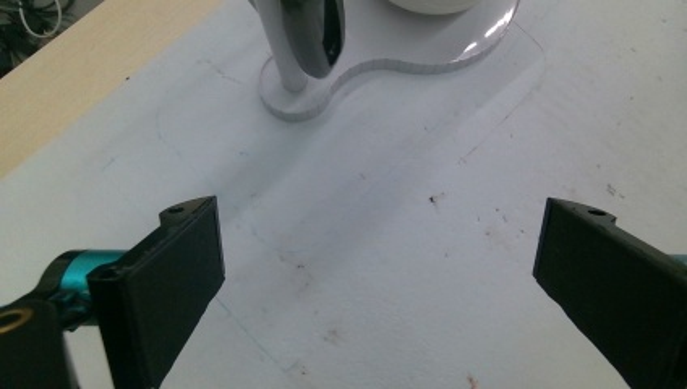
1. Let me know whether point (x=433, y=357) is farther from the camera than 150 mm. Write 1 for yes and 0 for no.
1
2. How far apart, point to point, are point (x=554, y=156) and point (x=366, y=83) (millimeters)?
165
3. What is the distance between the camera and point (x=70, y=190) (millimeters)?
272
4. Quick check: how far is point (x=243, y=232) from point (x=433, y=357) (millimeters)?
168
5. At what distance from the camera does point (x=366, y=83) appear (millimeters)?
294
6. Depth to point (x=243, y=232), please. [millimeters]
269
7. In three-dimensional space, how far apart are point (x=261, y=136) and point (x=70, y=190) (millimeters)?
154
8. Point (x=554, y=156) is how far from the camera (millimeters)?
286
